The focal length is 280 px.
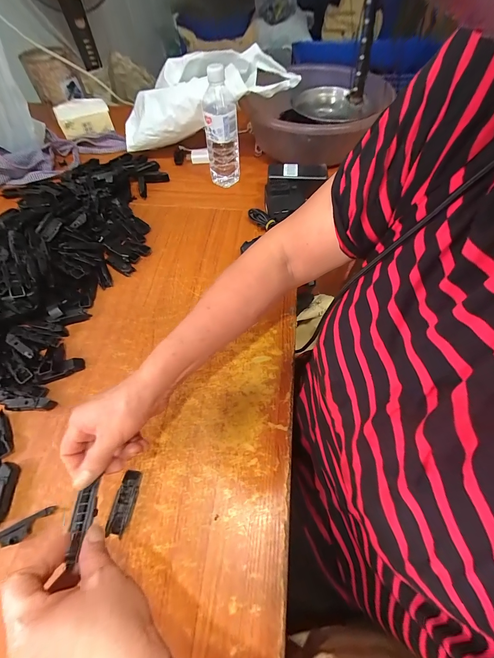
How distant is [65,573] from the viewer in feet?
0.83

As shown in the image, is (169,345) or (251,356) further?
(251,356)

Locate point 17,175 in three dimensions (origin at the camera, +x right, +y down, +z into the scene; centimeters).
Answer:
(-54.3, -36.5, 65.8)

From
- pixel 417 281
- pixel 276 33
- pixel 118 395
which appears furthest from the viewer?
pixel 276 33

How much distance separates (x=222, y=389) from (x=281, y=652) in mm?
273

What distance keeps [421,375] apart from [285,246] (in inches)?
7.51

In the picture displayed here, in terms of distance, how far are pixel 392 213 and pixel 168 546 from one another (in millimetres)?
407

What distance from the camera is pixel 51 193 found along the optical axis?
61.6 centimetres

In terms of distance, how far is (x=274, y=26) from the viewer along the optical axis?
4.680 feet

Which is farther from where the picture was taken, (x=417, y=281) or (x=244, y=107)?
(x=244, y=107)

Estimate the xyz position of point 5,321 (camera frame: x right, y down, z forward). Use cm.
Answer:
(-38.2, -1.3, 43.8)

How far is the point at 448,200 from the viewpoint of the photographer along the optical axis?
177 millimetres

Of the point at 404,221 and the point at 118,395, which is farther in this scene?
the point at 118,395

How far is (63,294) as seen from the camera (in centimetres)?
47.2

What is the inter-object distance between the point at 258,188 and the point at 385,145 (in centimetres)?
48.9

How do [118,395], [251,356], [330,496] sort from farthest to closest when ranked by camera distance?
[251,356], [330,496], [118,395]

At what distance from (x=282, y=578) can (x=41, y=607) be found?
220 millimetres

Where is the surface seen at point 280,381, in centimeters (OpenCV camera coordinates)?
(4.9, 7.8, 40.9)

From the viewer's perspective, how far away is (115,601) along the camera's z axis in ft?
0.68

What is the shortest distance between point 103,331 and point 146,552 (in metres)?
0.31

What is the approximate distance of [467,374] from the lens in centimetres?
17.4

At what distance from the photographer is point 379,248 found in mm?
237

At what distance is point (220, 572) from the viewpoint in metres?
0.30
